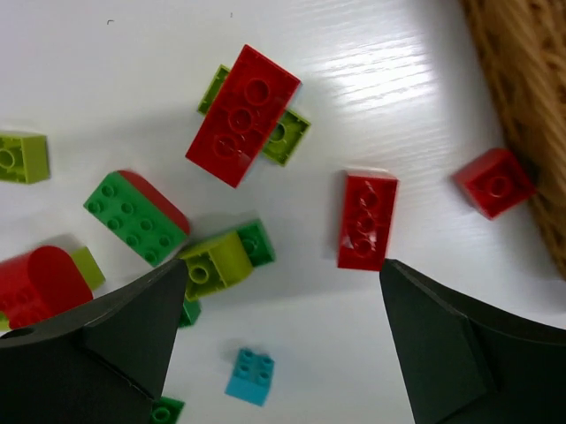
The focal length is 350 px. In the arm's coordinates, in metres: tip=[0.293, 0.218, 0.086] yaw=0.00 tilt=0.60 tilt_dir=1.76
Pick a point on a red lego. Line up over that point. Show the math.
Red lego: pixel (258, 88)
Going straight down, the gripper lands at: (302, 208)
Gap right in the picture ≈ -0.017 m
Gap up in the picture ≈ 0.076 m
Picture right, in the arm's axes = (cos(yaw), sin(yaw)) = (cos(0.00), sin(0.00)) = (1.000, 0.000)
Picture up, in the arm's axes = (-sin(yaw), cos(yaw)) = (0.000, 1.000)
Move = gap right × picture right + gap up × picture up = -0.017 × (1.000, 0.000) + 0.076 × (0.000, 1.000) = (-0.017, 0.076) m
New position = tip + move = (0.293, 0.218) + (-0.017, 0.076) = (0.276, 0.294) m
Distance to move = √((-0.017)² + 0.076²) = 0.078 m
Lined up before moving (within 0.02 m)? 0.078 ≥ 0.02, so no
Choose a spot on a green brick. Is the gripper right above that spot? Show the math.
Green brick: pixel (117, 203)
Going straight down, the gripper lands at: (302, 208)
Gap right in the picture ≈ -0.119 m
Gap up in the picture ≈ 0.008 m
Picture right, in the arm's axes = (cos(yaw), sin(yaw)) = (cos(0.00), sin(0.00)) = (1.000, 0.000)
Picture up, in the arm's axes = (-sin(yaw), cos(yaw)) = (0.000, 1.000)
Move = gap right × picture right + gap up × picture up = -0.119 × (1.000, 0.000) + 0.008 × (0.000, 1.000) = (-0.119, 0.008) m
New position = tip + move = (0.293, 0.218) + (-0.119, 0.008) = (0.174, 0.226) m
Distance to move = √((-0.119)² + 0.008²) = 0.119 m
Lined up (within 0.02 m)? 0.119 ≥ 0.02, so no
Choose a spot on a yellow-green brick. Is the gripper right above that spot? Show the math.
Yellow-green brick: pixel (218, 264)
Going straight down, the gripper lands at: (302, 208)
Gap right in the picture ≈ -0.053 m
Gap up in the picture ≈ -0.032 m
Picture right, in the arm's axes = (cos(yaw), sin(yaw)) = (cos(0.00), sin(0.00)) = (1.000, 0.000)
Picture up, in the arm's axes = (-sin(yaw), cos(yaw)) = (0.000, 1.000)
Move = gap right × picture right + gap up × picture up = -0.053 × (1.000, 0.000) + (-0.032) × (0.000, 1.000) = (-0.053, -0.032) m
New position = tip + move = (0.293, 0.218) + (-0.053, -0.032) = (0.240, 0.186) m
Distance to move = √((-0.053)² + (-0.032)²) = 0.062 m
Lined up (within 0.02 m)? 0.062 ≥ 0.02, so no
